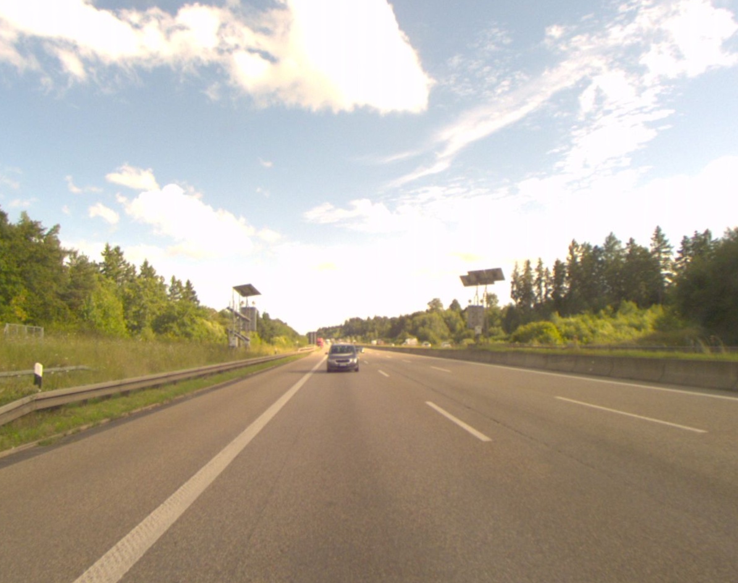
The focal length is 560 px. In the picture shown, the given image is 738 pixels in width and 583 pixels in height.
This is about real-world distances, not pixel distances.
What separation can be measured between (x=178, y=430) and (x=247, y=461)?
370cm

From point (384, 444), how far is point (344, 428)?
185 centimetres

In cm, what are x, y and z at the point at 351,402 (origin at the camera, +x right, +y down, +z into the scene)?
(-56, 318, 1570)

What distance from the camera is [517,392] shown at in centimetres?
1745

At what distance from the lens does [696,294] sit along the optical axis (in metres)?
50.5

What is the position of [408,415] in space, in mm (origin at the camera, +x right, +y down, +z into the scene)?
(860, 2858, 12719)

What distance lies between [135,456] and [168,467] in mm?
1256

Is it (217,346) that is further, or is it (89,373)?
(217,346)

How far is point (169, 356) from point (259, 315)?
18201mm

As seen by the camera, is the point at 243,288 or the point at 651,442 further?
the point at 243,288

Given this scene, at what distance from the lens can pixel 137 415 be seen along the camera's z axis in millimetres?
13339

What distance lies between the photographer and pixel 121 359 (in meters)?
25.1

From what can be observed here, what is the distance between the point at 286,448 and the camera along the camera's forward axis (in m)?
8.82

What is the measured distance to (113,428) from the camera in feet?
38.0

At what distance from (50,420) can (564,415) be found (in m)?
10.7

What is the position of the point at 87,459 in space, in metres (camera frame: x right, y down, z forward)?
(-4.39, 2.61, 8.20)

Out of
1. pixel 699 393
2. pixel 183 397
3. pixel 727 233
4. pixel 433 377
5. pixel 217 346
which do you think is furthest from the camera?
pixel 727 233

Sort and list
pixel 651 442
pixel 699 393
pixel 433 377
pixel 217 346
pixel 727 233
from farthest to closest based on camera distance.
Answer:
pixel 727 233, pixel 217 346, pixel 433 377, pixel 699 393, pixel 651 442

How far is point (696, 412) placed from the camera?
12.3 m

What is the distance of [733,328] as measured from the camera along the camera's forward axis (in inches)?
2079

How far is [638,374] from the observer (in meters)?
20.7

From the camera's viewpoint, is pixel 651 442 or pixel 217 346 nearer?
pixel 651 442

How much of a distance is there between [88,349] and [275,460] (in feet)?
64.5
